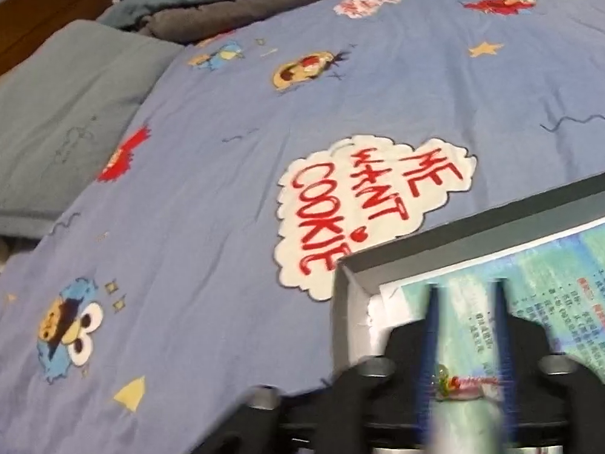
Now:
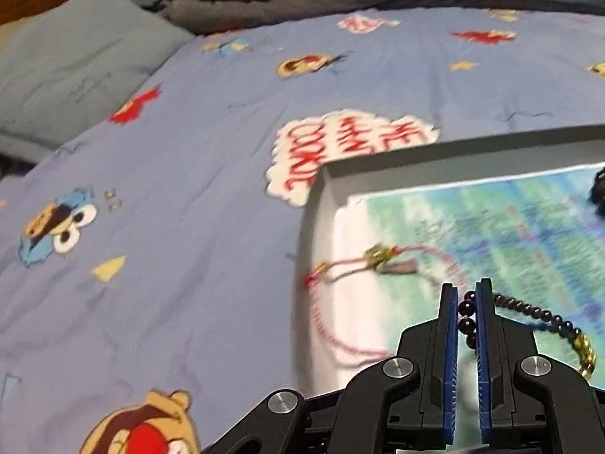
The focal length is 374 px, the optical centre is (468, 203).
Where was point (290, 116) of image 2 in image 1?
[293, 152]
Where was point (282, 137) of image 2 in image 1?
[286, 188]
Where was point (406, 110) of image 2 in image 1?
[430, 128]
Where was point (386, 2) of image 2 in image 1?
out of view
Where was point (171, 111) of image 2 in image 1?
[161, 158]
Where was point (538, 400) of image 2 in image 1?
on the gripper
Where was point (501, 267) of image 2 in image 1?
hidden
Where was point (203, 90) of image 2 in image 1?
[193, 122]
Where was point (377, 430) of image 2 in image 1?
on the gripper
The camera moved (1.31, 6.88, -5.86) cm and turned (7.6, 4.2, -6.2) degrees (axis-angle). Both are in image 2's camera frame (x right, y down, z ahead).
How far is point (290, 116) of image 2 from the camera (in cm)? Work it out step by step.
In image 1: (293, 152)
Lens distortion: too large to triangulate
Depth ≈ 36.0 cm
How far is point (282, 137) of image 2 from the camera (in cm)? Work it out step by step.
In image 1: (286, 188)
Lens distortion: too large to triangulate
Depth ≈ 31.7 cm
